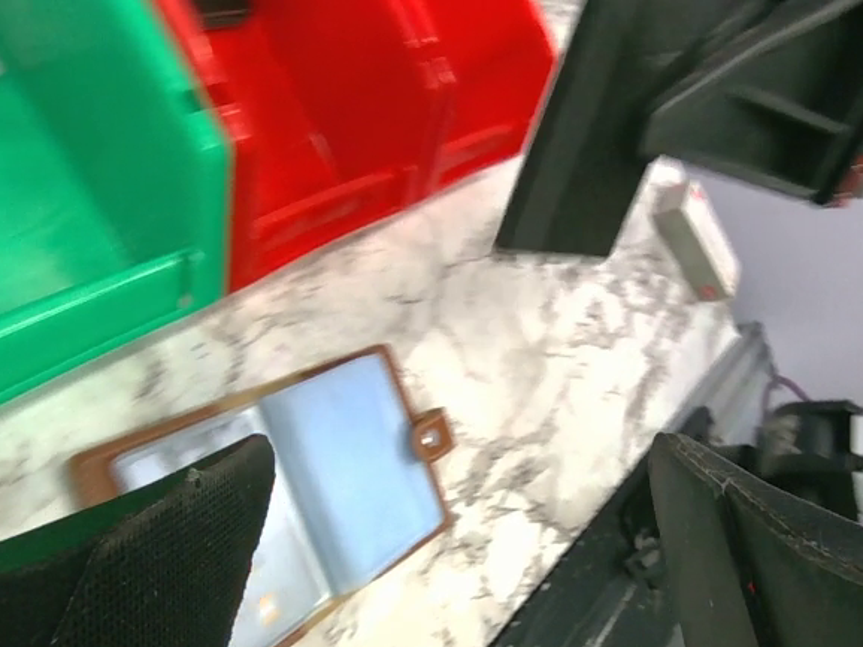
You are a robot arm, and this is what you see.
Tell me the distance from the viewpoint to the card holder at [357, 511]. 29.6 cm
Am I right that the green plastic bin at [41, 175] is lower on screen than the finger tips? No
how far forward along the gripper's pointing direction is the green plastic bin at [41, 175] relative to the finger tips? 12.0 cm
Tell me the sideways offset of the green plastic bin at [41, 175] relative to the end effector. 15.4 cm left
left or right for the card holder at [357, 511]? Left
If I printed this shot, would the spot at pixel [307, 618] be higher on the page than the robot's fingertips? No
